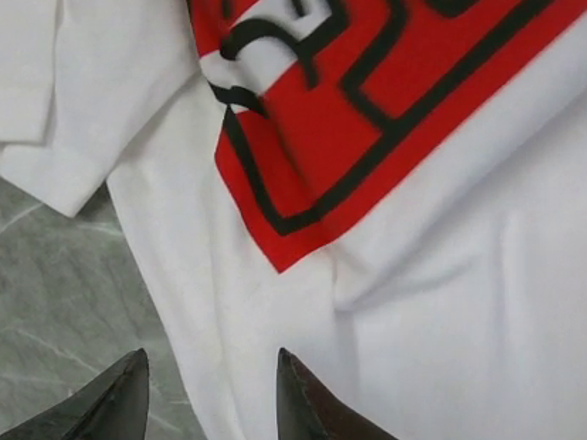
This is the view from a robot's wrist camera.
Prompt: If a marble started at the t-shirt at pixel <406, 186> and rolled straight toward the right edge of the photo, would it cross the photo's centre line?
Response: no

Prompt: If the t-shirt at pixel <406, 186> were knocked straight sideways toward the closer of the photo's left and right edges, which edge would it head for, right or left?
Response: right

